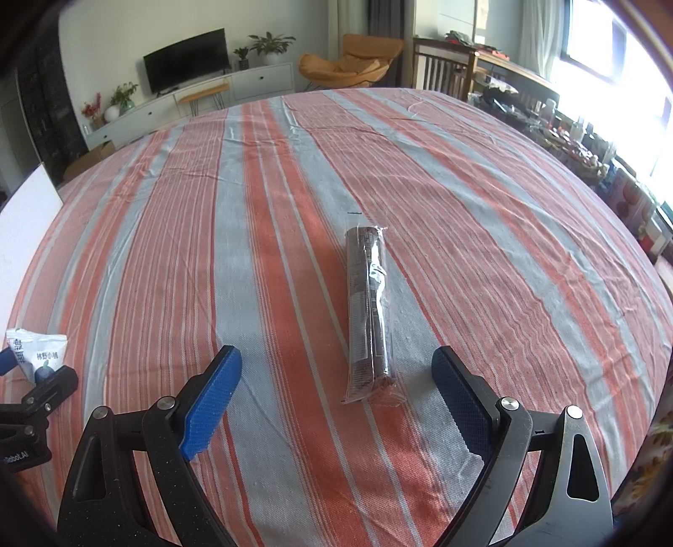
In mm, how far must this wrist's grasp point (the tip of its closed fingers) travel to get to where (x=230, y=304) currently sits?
63

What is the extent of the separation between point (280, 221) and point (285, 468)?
15.0cm

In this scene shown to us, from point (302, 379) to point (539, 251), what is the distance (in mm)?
196

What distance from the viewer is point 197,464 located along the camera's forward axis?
8.4 cm

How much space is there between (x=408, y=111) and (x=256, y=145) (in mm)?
257

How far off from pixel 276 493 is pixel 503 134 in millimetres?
521

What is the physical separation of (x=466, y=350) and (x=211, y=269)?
15.5 centimetres

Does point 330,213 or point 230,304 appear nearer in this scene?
point 230,304

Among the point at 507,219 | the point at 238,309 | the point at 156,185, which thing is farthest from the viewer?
the point at 156,185

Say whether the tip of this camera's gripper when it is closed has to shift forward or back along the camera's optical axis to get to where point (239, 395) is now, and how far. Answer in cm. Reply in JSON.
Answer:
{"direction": "back", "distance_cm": 2.3}

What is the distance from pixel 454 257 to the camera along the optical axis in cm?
15.4

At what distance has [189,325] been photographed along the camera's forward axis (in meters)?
0.128

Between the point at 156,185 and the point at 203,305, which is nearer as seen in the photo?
the point at 203,305

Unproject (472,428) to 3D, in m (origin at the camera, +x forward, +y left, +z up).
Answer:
(0.067, -0.046, -0.050)

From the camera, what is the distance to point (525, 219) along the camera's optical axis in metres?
0.181

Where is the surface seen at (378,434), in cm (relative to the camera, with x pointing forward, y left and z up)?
(9.5, -1.9, -6.6)

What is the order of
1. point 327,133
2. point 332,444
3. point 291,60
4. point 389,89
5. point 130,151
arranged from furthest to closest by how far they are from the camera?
point 291,60, point 389,89, point 130,151, point 327,133, point 332,444

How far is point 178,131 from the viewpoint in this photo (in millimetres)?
348

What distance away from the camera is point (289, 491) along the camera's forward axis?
80mm

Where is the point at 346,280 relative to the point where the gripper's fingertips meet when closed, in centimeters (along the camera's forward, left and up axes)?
(1.6, -0.6, 3.5)

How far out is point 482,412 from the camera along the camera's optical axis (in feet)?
0.210

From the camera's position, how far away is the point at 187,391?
73 mm

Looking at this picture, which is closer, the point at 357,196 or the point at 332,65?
the point at 357,196

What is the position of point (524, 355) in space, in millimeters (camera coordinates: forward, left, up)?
(111, -106, -42)

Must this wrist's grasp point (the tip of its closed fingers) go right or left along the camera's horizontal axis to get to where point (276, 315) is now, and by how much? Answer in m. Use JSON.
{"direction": "left", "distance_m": 0.030}

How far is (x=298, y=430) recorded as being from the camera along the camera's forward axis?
0.319 feet

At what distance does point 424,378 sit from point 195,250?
6.42 inches
